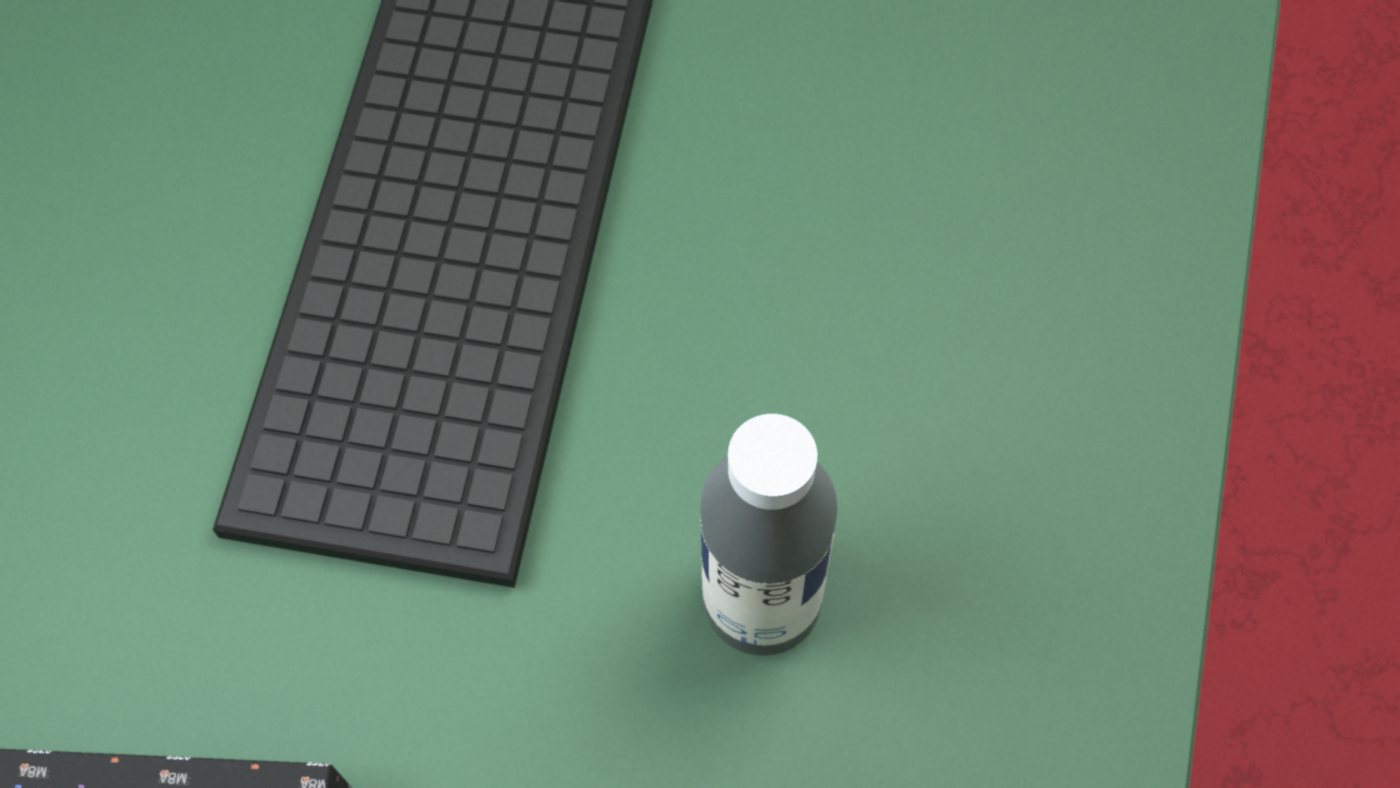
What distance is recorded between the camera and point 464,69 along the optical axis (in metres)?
0.815

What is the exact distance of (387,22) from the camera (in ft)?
2.725

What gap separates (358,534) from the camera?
0.718m

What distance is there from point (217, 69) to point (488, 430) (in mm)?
250

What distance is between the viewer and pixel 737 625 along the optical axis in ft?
2.227

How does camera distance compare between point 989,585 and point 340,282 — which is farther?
point 340,282

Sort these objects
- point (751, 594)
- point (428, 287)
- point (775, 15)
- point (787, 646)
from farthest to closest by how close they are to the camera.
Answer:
point (775, 15) → point (428, 287) → point (787, 646) → point (751, 594)

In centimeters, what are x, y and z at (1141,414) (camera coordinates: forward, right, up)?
(75.3, 19.5, -0.9)

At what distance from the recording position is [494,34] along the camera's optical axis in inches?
32.41

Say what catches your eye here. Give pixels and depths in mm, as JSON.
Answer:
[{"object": "bottle", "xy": [766, 537], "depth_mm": 599}]

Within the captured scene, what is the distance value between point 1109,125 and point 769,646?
0.311 m

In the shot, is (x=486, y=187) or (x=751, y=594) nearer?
(x=751, y=594)

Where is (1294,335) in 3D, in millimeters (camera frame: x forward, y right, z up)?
(1802, 628, 62)

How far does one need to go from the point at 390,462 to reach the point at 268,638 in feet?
0.291

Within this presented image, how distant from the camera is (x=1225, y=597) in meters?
1.680

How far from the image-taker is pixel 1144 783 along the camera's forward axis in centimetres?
68.4

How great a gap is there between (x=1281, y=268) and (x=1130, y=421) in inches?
46.41

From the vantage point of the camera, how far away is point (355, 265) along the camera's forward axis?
30.44 inches
